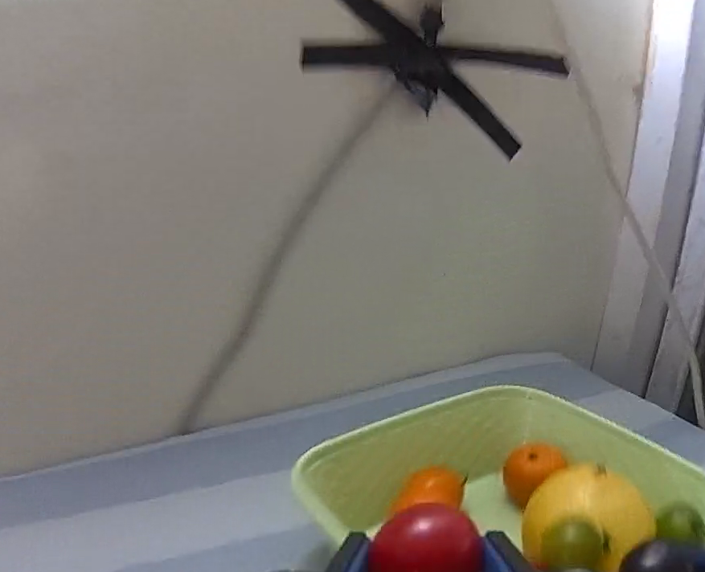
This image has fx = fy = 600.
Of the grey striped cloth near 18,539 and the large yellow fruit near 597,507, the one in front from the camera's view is the large yellow fruit.
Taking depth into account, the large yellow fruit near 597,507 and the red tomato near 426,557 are 13.5 cm apart.
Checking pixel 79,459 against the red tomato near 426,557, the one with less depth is the red tomato near 426,557.
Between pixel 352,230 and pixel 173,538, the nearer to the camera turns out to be pixel 173,538.
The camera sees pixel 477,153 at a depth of 44.9 cm.
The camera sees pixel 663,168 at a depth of 50.0 cm.
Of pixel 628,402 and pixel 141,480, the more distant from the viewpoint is pixel 628,402.
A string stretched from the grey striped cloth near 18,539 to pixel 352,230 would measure 29.4 cm.
